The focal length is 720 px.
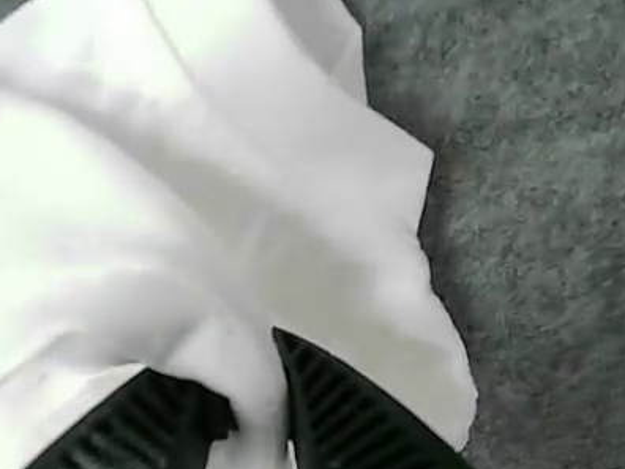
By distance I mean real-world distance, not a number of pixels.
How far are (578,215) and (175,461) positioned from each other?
0.099 metres

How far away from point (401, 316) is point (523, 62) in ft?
0.178

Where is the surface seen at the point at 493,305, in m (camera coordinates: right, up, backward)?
(0.039, -0.015, -0.159)

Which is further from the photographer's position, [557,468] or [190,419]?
[557,468]

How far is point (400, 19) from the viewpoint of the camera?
0.136 meters

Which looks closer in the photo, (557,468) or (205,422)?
(205,422)

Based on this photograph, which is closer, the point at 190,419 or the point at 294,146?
the point at 190,419

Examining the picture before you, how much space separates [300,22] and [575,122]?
59 mm

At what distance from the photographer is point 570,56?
14.0cm

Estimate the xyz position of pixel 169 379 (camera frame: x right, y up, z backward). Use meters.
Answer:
(-0.022, -0.023, -0.111)

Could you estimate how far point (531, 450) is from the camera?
0.173m

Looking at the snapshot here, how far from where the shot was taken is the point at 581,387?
16.7 centimetres

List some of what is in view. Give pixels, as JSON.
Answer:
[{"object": "white shirt", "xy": [116, 174]}]

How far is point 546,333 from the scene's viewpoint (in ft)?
0.531

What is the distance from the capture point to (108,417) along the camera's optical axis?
0.328 feet

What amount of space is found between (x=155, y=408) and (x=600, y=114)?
102mm

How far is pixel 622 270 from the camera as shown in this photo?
0.157 meters

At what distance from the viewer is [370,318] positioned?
14.1cm
